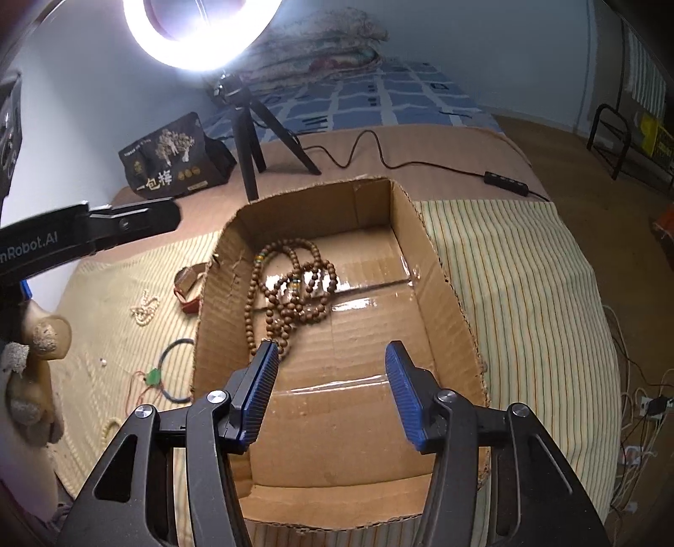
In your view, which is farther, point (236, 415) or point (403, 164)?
point (403, 164)

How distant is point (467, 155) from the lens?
1.087 ft

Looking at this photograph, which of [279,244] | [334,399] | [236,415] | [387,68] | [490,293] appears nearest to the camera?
[236,415]

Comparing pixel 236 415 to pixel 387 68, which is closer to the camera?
pixel 236 415

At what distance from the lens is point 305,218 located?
0.254 metres

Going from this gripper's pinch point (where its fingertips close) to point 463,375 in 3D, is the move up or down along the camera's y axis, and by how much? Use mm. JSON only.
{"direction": "down", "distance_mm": 22}

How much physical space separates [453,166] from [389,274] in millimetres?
219

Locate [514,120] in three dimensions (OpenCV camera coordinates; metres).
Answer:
(1.083, -0.949, 1.029)

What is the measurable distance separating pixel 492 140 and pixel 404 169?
0.217m

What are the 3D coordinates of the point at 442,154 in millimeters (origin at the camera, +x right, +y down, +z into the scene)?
(170, -193, 340)

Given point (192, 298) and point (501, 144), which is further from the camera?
point (501, 144)

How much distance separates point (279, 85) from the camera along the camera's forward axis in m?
0.800

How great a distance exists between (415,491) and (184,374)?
0.734 ft

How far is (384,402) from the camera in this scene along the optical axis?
168 millimetres

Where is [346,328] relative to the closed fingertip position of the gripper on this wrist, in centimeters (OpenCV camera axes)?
(1.1, 0.3, 8.0)

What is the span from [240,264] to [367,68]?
95.7 centimetres

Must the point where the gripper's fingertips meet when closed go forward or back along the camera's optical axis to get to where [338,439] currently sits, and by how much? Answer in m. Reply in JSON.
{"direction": "forward", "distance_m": 0.029}

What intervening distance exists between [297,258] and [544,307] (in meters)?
0.243

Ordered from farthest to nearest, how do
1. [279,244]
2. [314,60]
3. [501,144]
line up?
1. [314,60]
2. [501,144]
3. [279,244]

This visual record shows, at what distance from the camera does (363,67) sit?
2.399 ft

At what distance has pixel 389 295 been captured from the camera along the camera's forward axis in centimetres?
21.8

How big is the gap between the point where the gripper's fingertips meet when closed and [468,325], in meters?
0.078

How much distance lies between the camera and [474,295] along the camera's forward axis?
0.664ft

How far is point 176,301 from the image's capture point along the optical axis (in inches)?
10.68

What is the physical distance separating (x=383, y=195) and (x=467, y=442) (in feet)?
0.725

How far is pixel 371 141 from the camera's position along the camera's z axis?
0.389m

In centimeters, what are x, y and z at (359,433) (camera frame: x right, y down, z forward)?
(1.9, 10.8, 15.8)
